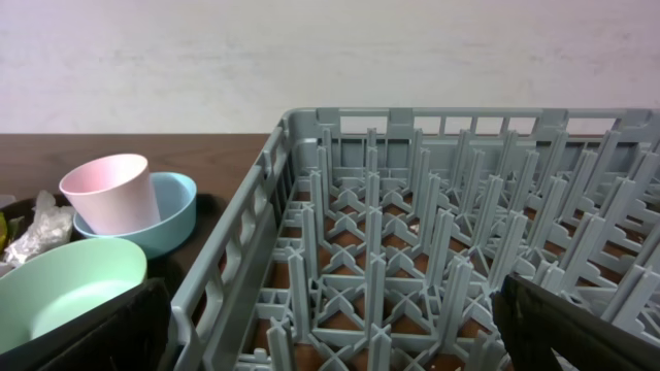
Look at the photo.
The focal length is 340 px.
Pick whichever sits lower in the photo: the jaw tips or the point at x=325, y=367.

The point at x=325, y=367

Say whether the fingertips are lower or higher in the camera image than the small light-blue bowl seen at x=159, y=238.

Lower

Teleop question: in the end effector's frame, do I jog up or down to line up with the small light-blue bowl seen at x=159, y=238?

Down

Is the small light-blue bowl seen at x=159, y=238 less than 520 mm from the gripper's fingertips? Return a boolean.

True

